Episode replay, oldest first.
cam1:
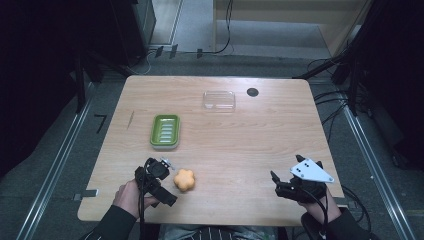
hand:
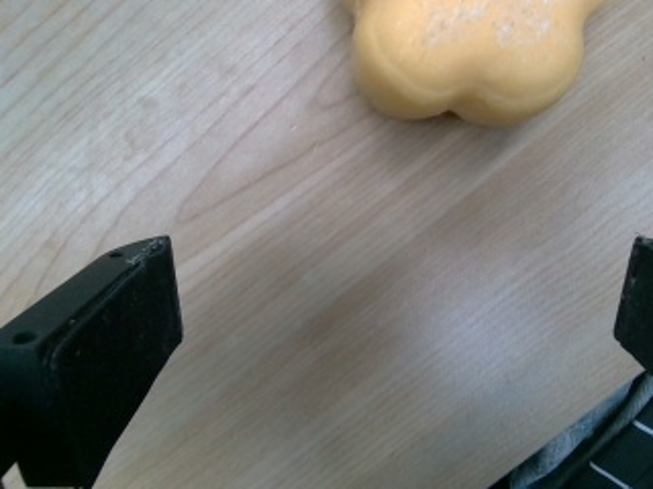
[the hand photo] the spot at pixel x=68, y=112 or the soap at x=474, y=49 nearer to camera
The soap at x=474, y=49.

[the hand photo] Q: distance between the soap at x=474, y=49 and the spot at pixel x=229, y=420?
12.2 cm.

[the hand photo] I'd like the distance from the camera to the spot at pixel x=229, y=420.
13.8 cm.

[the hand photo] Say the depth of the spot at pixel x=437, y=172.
12.7 cm.

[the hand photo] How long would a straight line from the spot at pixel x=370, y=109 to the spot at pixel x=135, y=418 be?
11.7 cm.

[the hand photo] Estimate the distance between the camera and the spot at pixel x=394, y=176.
12.7 cm.

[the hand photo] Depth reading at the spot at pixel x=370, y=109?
12.4 cm.

